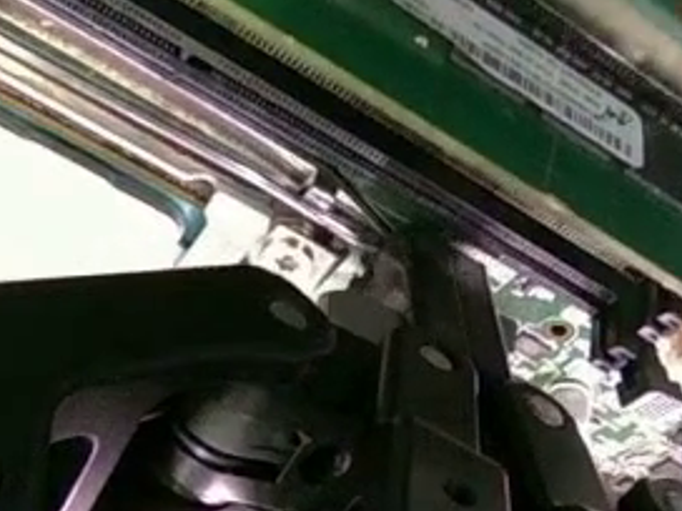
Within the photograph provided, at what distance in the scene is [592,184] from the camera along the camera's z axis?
10.4cm

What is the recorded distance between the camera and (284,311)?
0.398 ft

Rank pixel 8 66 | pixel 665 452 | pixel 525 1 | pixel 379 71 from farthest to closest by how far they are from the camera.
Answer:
pixel 665 452, pixel 8 66, pixel 525 1, pixel 379 71

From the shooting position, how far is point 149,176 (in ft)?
0.49

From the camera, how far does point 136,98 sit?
144mm

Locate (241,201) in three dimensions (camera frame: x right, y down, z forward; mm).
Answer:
(-15, -8, 148)

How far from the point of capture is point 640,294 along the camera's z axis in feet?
0.47

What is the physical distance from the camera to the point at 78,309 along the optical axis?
0.10 meters

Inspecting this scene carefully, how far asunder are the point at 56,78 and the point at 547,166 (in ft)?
0.24

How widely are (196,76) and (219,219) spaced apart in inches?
0.96

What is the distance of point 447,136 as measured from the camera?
3.77 inches

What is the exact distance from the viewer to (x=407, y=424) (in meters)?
0.10

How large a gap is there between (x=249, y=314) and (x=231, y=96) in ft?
0.11

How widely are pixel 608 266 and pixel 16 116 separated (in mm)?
88

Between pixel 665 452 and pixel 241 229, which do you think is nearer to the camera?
pixel 241 229

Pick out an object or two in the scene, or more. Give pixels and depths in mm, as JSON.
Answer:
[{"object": "cpu", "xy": [16, 204], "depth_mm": 154}]

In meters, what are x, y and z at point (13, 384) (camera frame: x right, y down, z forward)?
(-0.029, 0.011, 0.086)

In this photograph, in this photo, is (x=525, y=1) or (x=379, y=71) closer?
(x=379, y=71)
